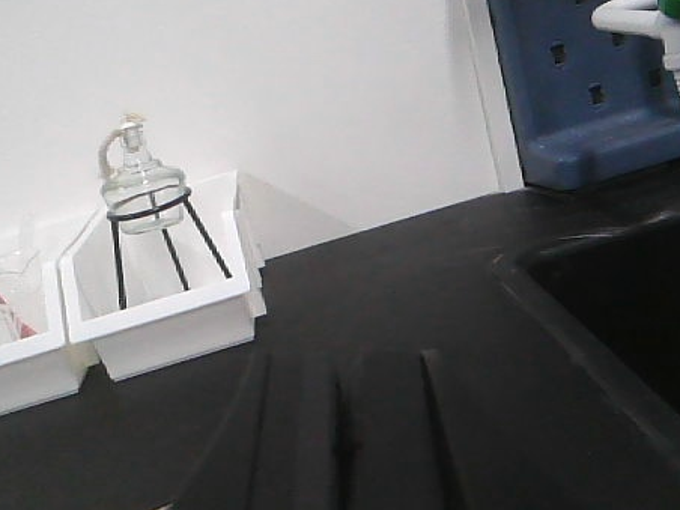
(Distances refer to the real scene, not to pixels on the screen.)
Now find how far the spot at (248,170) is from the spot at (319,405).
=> Between the spot at (319,405) and the spot at (248,170), the distance is 755 millimeters.
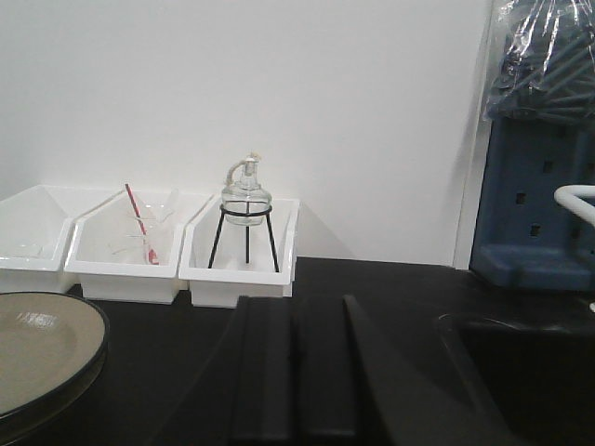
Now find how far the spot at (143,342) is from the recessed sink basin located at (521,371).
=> Between the recessed sink basin located at (521,371) and the spot at (143,342), the distance is 461 millimeters.
